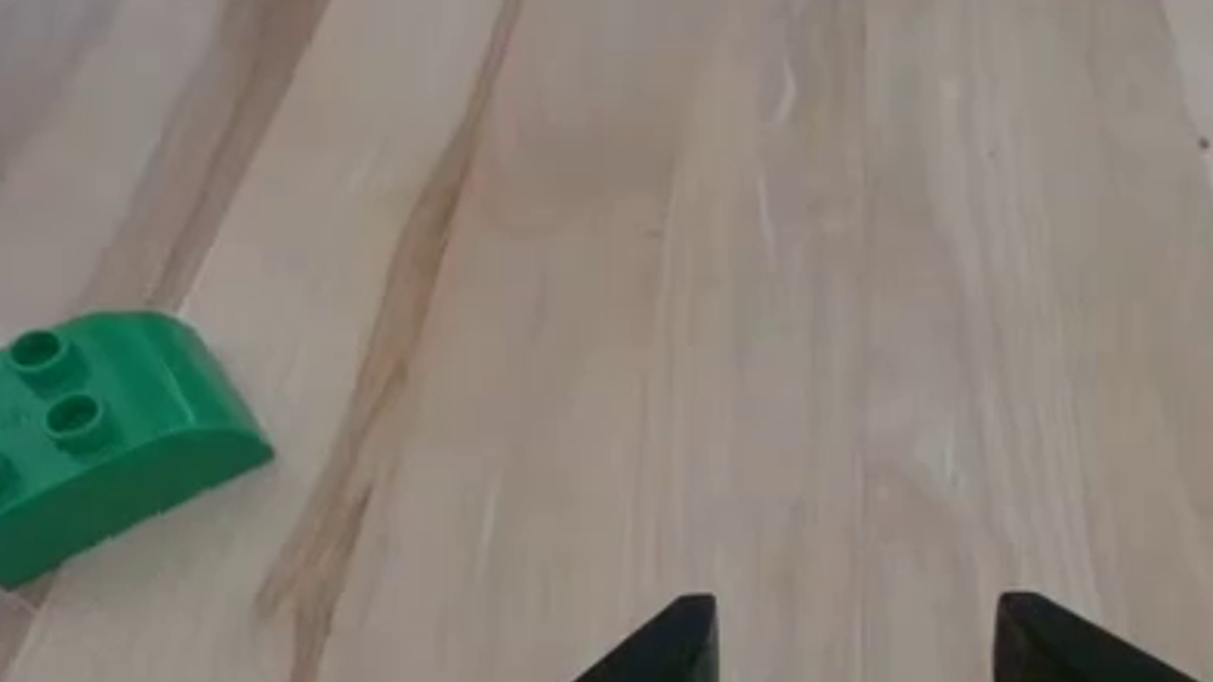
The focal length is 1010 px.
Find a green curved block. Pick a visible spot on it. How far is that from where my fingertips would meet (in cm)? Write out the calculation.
Where the fingertips would meet: at (854, 634), depth ≈ 10.9 cm
Green curved block: at (91, 424), depth ≈ 14.9 cm
Ahead = object depth − fingertip depth = 14.9 − 10.9 = 4.0 cm
Right of the fingertips ≈ -11.0 cm
Down from the fingertips ≈ -2.4 cm
Total distance = √(ahead² + right² + down²) = √(4.0² + (-11.0)² + (-2.4)²) = 11.9 cm
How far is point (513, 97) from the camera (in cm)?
23.1
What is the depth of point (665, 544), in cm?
17.6
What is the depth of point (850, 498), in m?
0.186
